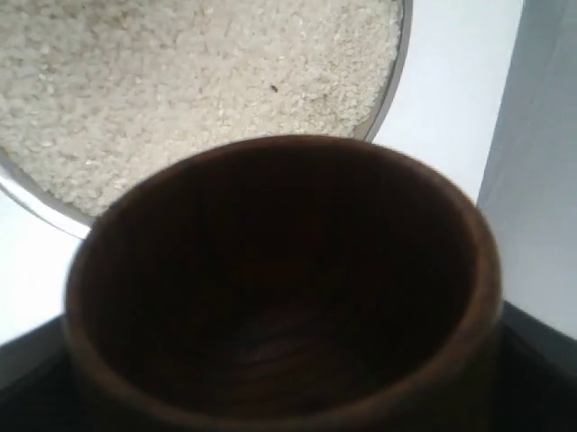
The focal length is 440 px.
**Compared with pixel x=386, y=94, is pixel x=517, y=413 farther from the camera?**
no

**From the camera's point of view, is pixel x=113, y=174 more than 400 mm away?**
no

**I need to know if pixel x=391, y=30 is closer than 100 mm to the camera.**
no

